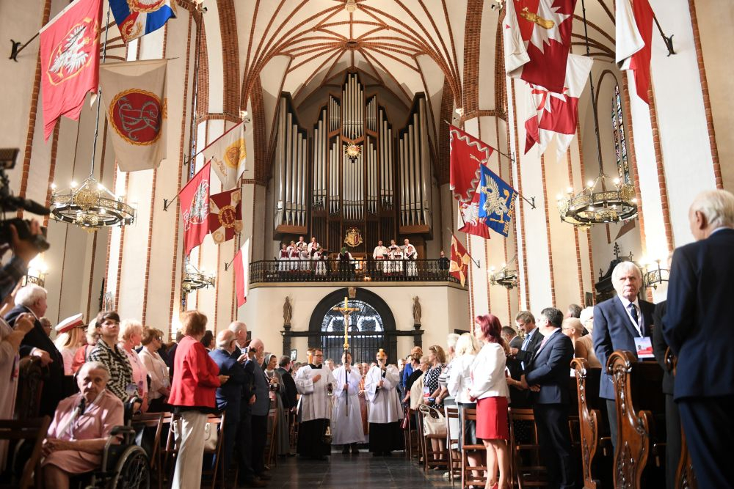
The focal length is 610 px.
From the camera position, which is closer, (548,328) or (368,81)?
(548,328)

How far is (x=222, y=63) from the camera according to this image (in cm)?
1777

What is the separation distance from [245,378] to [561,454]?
3.20 metres

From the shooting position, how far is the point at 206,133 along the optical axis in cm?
1689

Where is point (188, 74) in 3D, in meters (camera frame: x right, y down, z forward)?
(-3.35, -3.19, 11.51)

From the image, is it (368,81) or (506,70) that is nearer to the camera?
(506,70)

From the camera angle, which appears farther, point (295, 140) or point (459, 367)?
point (295, 140)

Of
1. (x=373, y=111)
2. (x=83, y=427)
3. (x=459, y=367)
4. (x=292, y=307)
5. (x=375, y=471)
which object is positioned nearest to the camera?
(x=83, y=427)

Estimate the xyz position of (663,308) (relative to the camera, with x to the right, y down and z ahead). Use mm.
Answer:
(1648, 355, 3414)

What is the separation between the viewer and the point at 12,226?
246 cm

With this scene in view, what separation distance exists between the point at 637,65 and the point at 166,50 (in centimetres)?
802

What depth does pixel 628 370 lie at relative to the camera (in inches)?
156

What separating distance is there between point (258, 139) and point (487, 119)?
389 inches

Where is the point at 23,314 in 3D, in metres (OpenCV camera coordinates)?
(-2.14, 0.43, 3.83)

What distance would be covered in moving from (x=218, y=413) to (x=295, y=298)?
14018mm

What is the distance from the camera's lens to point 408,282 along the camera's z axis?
20.0 metres

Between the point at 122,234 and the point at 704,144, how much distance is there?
29.1 feet

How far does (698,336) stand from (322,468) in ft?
21.5

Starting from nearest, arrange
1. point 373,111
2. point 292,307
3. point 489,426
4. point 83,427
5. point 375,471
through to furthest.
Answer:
point 83,427 < point 489,426 < point 375,471 < point 292,307 < point 373,111

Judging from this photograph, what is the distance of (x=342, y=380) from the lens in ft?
36.7

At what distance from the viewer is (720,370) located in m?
2.79

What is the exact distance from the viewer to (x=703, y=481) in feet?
9.05

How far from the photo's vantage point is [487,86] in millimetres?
16875
